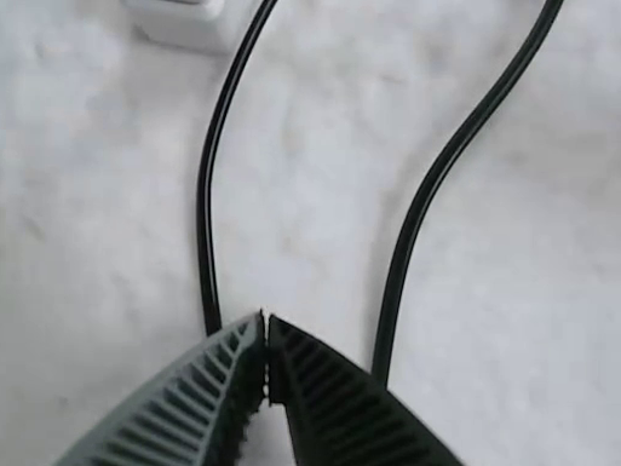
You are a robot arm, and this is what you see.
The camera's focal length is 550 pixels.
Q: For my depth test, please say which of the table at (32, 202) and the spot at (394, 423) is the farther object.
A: The table at (32, 202)
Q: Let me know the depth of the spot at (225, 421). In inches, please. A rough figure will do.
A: About 4 inches
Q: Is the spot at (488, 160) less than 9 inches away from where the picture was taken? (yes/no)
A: Yes
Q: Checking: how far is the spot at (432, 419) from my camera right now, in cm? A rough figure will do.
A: About 14 centimeters
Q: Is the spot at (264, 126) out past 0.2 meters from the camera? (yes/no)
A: No
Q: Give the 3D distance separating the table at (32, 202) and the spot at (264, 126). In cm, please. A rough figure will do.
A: About 7 centimeters
